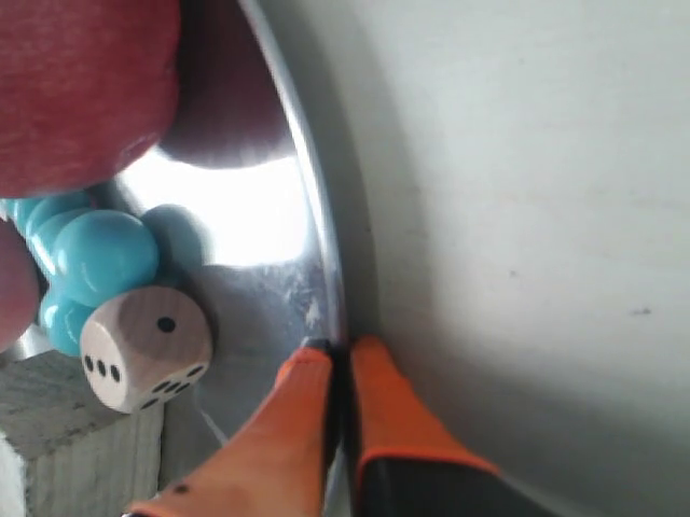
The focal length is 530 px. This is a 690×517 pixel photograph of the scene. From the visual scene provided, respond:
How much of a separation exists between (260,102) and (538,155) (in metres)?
0.065

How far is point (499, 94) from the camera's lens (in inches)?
3.59

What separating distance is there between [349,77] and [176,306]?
0.086m

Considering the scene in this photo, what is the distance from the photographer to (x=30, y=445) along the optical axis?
15.1 cm

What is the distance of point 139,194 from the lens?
0.169 m

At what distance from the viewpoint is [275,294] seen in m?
0.135

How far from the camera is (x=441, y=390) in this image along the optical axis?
0.364 feet

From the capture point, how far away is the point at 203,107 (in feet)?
0.455

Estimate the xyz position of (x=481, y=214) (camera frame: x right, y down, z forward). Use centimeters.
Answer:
(2.5, -0.4, 9.8)

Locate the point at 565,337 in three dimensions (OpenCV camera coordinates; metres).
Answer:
(0.038, 0.017, 0.092)

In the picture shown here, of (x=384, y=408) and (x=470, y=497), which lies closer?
(x=470, y=497)

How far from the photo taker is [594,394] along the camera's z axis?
9.0cm

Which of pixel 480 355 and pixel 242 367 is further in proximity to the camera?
pixel 242 367

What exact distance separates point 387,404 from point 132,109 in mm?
93

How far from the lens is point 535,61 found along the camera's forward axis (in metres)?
0.086

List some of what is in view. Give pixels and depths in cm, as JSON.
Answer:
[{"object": "wooden cube", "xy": [76, 458], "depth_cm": 15.7}, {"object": "spotted die", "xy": [147, 348], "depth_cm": 14.5}]

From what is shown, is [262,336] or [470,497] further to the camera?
[262,336]

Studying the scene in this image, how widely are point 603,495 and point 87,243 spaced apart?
13.9 centimetres
